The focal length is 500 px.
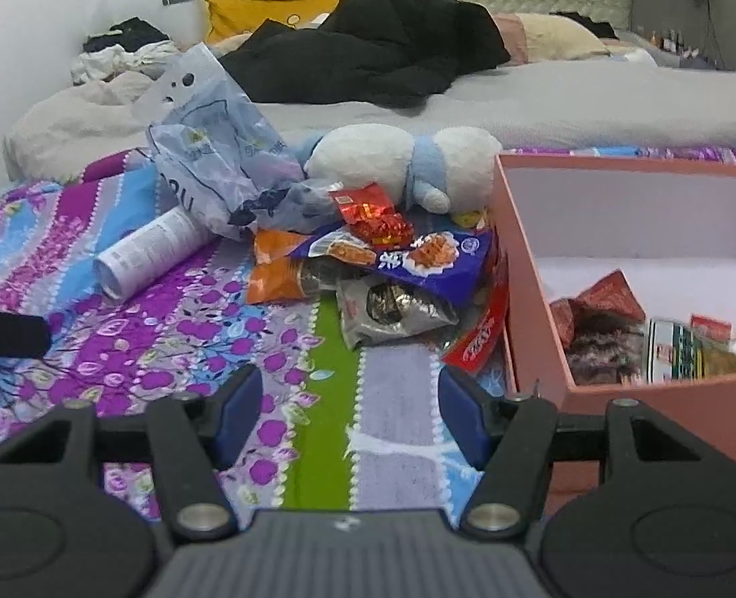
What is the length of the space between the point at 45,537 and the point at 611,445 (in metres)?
0.085

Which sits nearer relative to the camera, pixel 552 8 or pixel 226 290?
pixel 226 290

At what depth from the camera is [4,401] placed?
0.339m

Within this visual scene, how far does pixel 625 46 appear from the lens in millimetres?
1092

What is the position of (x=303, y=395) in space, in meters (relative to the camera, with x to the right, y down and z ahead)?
(-0.048, 0.073, 0.368)

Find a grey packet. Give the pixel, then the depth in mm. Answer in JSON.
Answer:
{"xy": [389, 311], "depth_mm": 417}

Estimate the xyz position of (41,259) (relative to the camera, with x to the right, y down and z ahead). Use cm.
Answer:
(-42.5, -4.3, 54.4)

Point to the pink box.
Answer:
[675,411]

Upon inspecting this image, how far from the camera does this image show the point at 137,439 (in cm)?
8.2

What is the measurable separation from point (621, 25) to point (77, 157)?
206.5 centimetres

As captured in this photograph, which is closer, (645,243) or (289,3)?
(645,243)

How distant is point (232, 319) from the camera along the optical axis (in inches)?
17.74

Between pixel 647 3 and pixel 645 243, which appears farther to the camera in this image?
pixel 647 3

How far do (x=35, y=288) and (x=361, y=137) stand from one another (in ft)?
1.351

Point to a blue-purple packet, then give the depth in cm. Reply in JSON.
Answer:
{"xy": [409, 260], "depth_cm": 42.7}

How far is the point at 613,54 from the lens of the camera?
1.060 metres

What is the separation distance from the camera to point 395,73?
32.35 inches

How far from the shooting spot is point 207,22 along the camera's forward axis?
1802mm

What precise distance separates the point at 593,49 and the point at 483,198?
2.900 feet

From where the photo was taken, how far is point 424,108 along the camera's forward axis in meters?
0.775
